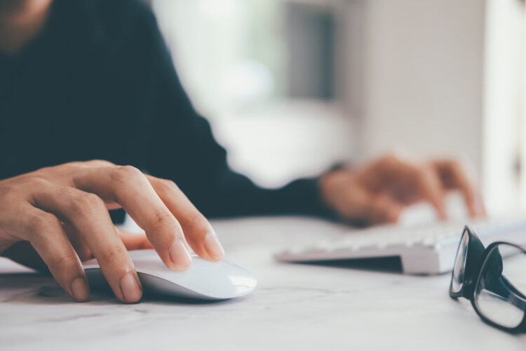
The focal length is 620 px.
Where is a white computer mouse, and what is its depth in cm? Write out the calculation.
Position in the image: (185, 281)
Opposite edges: (84, 268), (255, 283)
Span in the image = sqrt((255 - 84)**2 + (283 - 268)**2) = 172 px
True span ~ 10.2 cm
Depth = focal length * true span / span in the image = 620 * 10.2 / 172 = 36.8 cm
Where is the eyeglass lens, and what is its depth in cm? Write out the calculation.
Position in the image: (460, 264)
Opposite edges: (454, 292), (466, 230)
Span in the image = sqrt((466 - 454)**2 + (292 - 230)**2) = 63 px
True span ~ 3.8 cm
Depth = focal length * true span / span in the image = 620 * 3.8 / 63 = 37.4 cm
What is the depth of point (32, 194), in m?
0.39
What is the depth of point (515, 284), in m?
0.33
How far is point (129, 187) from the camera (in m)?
0.39
